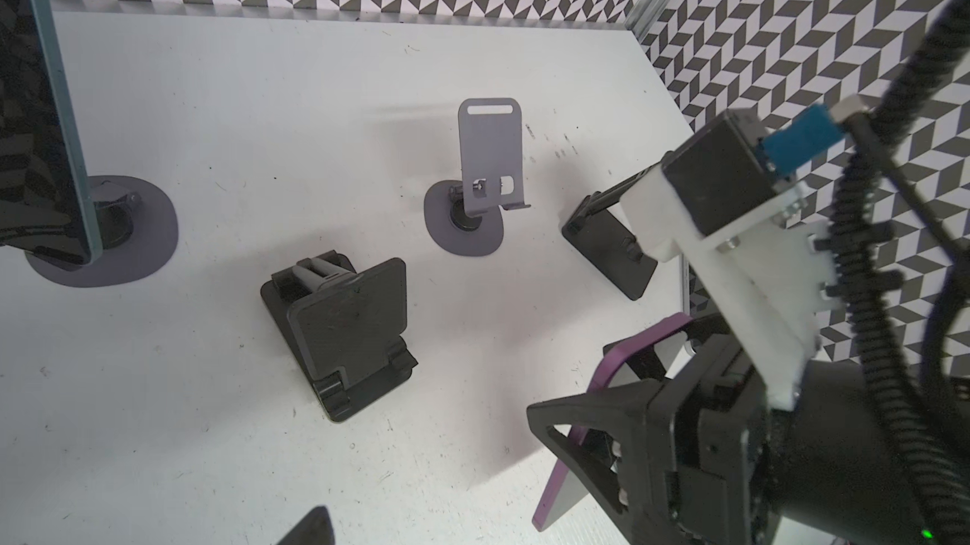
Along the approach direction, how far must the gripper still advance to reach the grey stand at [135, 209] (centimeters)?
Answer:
about 21.8 cm
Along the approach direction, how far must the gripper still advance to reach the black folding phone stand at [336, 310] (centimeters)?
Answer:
about 12.7 cm
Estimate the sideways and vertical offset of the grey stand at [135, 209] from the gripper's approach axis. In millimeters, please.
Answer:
247 mm to the left, 27 mm up
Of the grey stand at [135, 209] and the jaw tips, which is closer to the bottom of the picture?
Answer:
the jaw tips
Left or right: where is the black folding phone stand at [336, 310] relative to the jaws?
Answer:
left
